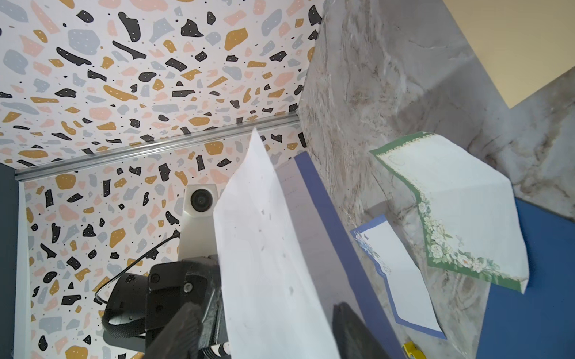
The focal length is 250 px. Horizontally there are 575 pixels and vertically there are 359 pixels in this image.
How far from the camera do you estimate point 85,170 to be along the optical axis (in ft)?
2.555

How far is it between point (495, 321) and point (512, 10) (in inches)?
10.42

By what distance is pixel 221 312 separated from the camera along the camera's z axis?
173mm

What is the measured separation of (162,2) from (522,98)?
498 mm

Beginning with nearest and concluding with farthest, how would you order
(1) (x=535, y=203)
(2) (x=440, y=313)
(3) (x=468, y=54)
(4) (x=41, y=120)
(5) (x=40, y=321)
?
(1) (x=535, y=203), (3) (x=468, y=54), (2) (x=440, y=313), (4) (x=41, y=120), (5) (x=40, y=321)

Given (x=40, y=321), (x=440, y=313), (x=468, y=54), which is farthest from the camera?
(x=40, y=321)

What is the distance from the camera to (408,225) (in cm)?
37.4

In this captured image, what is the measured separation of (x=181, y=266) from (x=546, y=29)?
1.037 ft

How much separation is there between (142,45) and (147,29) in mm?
39

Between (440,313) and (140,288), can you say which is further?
(440,313)

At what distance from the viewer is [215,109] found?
28.78 inches

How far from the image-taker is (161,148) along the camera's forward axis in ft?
2.673

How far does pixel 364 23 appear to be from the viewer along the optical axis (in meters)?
0.374

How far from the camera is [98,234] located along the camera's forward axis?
0.753 m

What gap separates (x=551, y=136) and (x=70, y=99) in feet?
2.614

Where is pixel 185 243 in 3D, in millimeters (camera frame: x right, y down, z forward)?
(-101, 59, 236)

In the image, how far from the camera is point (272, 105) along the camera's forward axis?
81.0 centimetres

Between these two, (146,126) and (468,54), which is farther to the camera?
(146,126)

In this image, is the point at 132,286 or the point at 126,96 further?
the point at 126,96

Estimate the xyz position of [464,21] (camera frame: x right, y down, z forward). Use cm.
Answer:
(15.6, -13.1, 23.1)

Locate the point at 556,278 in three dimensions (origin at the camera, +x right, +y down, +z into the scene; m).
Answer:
(0.204, 0.071, 0.208)

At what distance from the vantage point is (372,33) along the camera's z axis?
36.1cm

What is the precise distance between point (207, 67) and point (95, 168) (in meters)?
0.555
